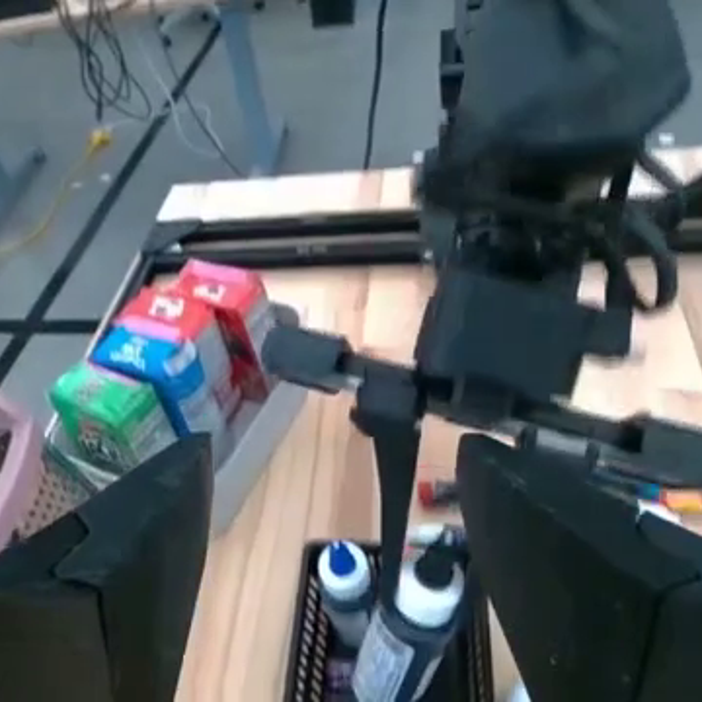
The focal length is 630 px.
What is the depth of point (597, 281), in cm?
59.3
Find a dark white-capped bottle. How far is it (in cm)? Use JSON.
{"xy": [414, 626], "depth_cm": 30.8}
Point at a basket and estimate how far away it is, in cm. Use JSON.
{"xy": [318, 665], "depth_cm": 39.3}
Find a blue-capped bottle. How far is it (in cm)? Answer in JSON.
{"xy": [344, 572], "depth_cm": 34.6}
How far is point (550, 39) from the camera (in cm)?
18.9
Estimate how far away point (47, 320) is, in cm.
220.3
